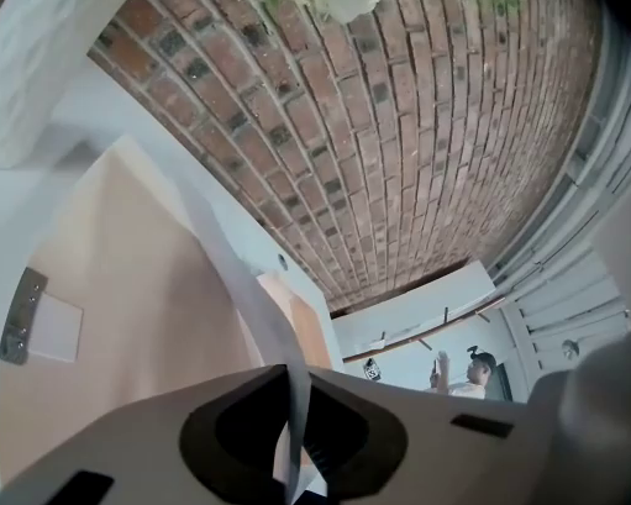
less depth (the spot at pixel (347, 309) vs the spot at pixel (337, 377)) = spot at pixel (337, 377)
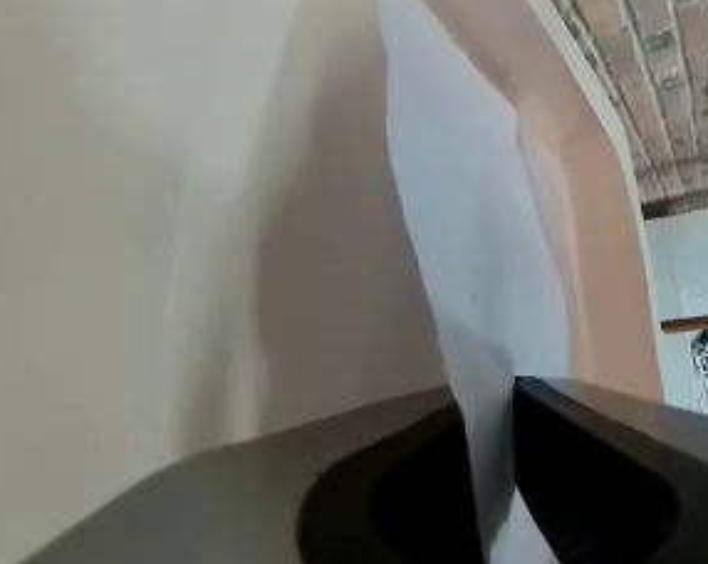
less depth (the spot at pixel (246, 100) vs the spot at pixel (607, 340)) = spot at pixel (246, 100)
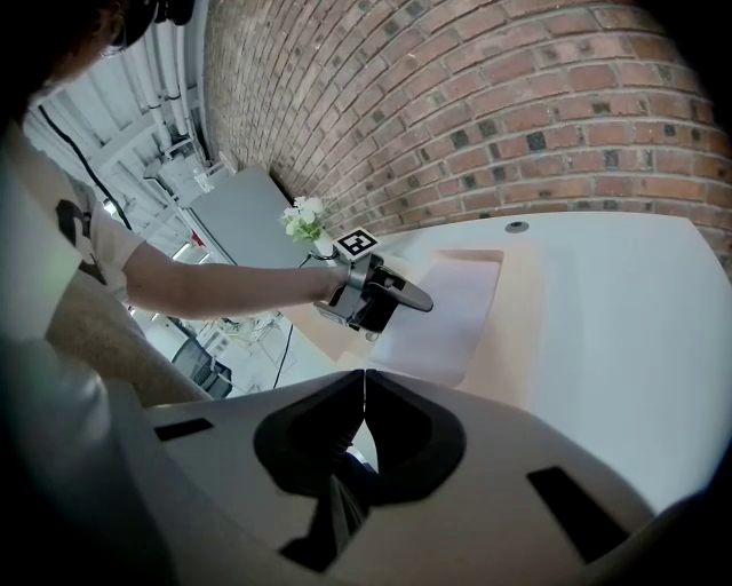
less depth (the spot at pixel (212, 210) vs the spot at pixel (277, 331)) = spot at pixel (212, 210)
